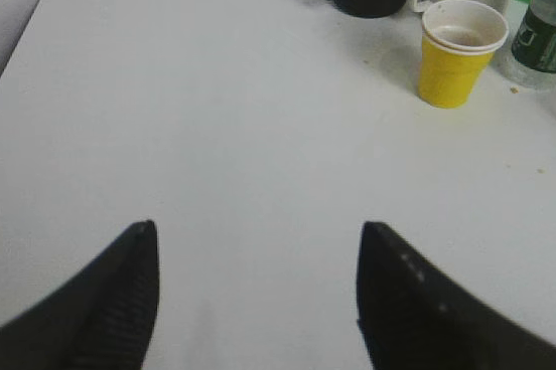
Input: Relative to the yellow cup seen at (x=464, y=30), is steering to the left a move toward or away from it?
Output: away from
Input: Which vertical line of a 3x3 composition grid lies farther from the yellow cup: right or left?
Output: left
